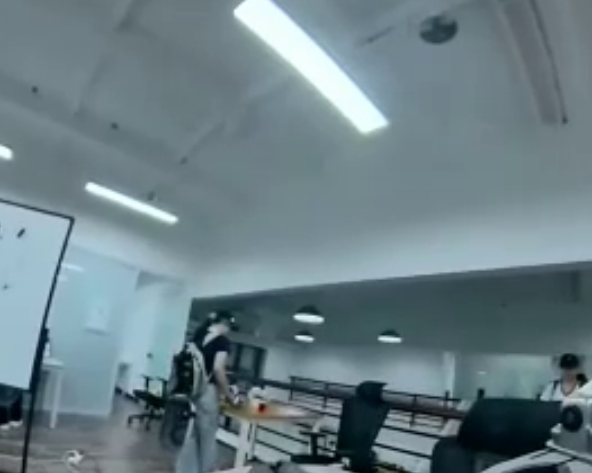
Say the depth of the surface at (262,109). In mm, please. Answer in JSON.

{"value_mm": 3547}

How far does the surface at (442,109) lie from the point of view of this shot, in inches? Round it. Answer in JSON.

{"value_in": 121}

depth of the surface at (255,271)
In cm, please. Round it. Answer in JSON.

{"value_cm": 455}

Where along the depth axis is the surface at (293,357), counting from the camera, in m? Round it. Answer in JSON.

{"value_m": 5.81}

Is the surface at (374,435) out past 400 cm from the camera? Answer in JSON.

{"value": false}

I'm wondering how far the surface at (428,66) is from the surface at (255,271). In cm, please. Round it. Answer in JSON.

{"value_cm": 311}

